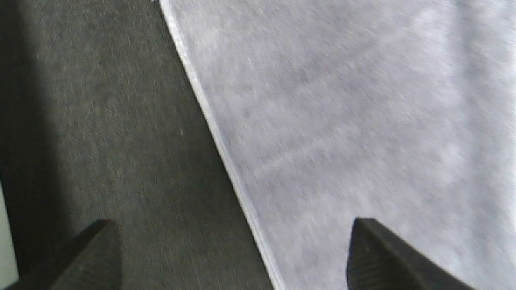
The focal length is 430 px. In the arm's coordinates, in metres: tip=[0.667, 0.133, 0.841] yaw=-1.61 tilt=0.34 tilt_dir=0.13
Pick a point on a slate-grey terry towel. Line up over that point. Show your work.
Slate-grey terry towel: pixel (351, 70)
Where the gripper would land: (242, 190)
Error right in the picture ≈ 0.057 m
Error up in the picture ≈ 0.065 m
Picture right, in the arm's axes = (cos(yaw), sin(yaw)) = (cos(-1.61), sin(-1.61)) = (-0.039, -0.999)
Picture up, in the arm's axes = (-sin(yaw), cos(yaw)) = (0.999, -0.039)
Move = error right × picture right + error up × picture up = 0.057 × (-0.039, -0.999) + 0.065 × (0.999, -0.039) = (0.063, -0.059) m
Goal = tip + move = (0.667, 0.133) + (0.063, -0.059) = (0.730, 0.074) m
Length of the move = √(0.063² + (-0.059)²) = 0.086 m
Lined up before the move (within 0.02 m)? 0.086 ≥ 0.02, so no
